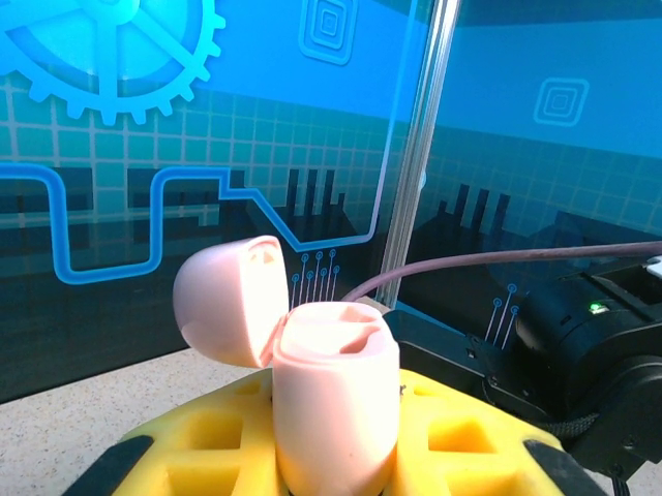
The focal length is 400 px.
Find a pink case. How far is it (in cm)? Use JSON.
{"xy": [321, 398], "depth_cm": 6.3}
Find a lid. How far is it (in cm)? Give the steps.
Position in the image: (231, 293)
Edges: (223, 245), (241, 365)
Span in the image = √((241 - 223)² + (365 - 245)²) = 121 px
True span ≈ 2.4 cm
Distance = focal length × true span / span in the image = 400 × 2.4 / 121 = 7.9 cm
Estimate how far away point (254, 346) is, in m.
0.077
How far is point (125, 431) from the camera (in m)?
0.479
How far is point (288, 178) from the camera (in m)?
0.696
